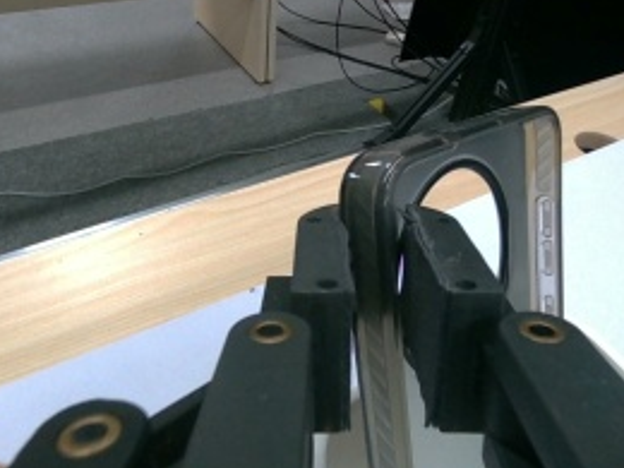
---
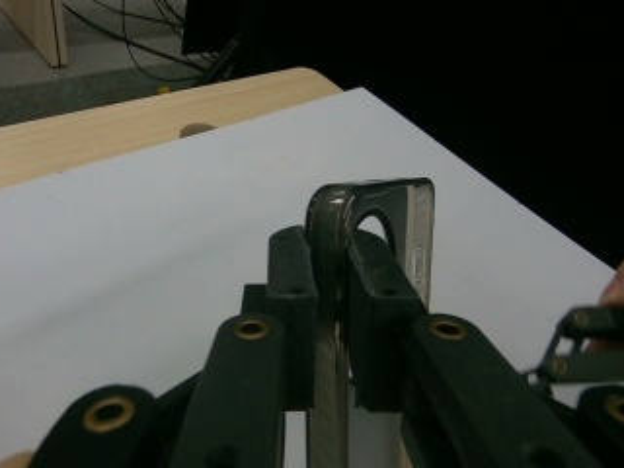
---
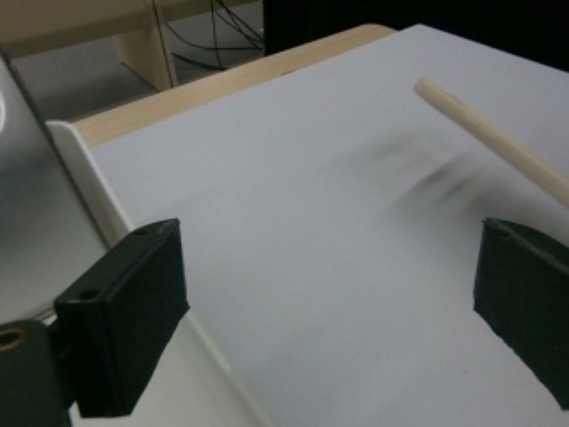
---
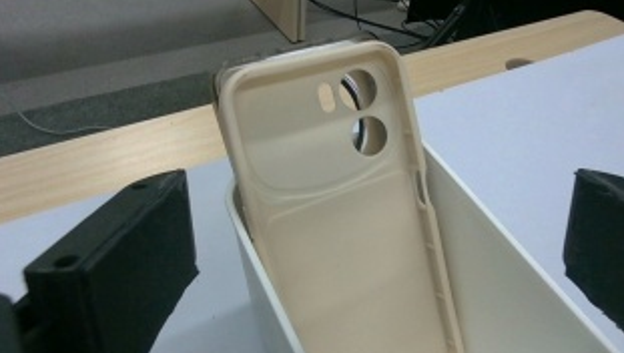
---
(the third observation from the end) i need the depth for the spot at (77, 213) About 1.0 feet.
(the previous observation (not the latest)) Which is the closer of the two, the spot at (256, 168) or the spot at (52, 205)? The spot at (52, 205).
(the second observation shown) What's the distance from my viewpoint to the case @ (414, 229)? About 0.4 feet.
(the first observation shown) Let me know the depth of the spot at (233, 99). About 5.5 feet.
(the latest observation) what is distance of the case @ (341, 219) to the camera About 0.6 feet.
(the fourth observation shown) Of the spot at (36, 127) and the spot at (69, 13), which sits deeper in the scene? The spot at (69, 13).
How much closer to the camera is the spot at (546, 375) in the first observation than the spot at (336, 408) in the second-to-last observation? 0.5 feet.
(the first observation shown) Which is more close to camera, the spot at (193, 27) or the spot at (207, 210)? The spot at (207, 210).
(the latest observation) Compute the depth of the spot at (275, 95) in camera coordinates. About 0.6 feet.
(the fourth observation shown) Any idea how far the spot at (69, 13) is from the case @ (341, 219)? About 7.3 feet.
